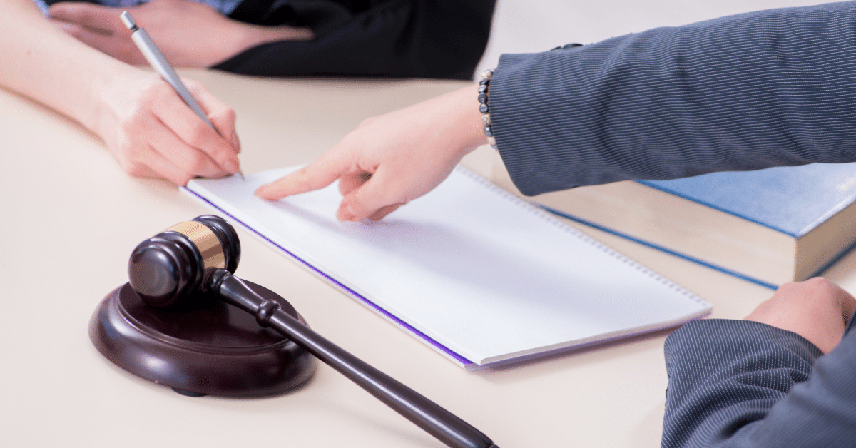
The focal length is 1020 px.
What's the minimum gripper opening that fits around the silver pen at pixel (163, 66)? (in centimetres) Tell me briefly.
That'd be about 1cm.
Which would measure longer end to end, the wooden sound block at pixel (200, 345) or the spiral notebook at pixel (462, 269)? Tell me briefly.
The bigger one is the spiral notebook.
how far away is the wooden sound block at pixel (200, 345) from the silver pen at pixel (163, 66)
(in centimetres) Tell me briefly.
It's about 26cm.
